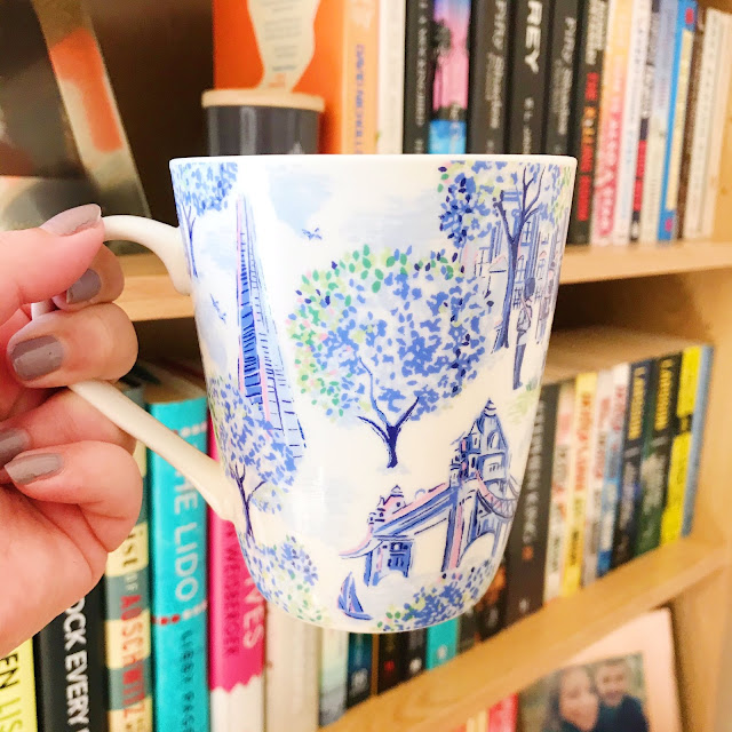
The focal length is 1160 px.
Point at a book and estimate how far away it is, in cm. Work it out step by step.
Pixel: (533, 515)
Endpoints: (512, 622), (549, 382)
Apparent size = sqrt((549 - 512)**2 + (622 - 382)**2) = 243 px
Physical size ~ 17.4 cm
Distance = focal length * physical size / apparent size = 1160 * 17.4 / 243 = 83.1 cm
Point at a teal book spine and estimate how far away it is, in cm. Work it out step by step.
Pixel: (177, 577)
Endpoints: (177, 403), (180, 730)
Apparent size = sqrt((180 - 177)**2 + (730 - 403)**2) = 327 px
Physical size ~ 18.4 cm
Distance = focal length * physical size / apparent size = 1160 * 18.4 / 327 = 65.3 cm
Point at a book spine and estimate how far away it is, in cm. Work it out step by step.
Pixel: (128, 614)
Endpoints: (125, 731), (138, 384)
Apparent size = sqrt((138 - 125)**2 + (731 - 384)**2) = 347 px
Physical size ~ 19.3 cm
Distance = focal length * physical size / apparent size = 1160 * 19.3 / 347 = 64.5 cm
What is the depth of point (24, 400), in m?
0.522
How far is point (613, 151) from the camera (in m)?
0.796
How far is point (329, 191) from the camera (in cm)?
42.1
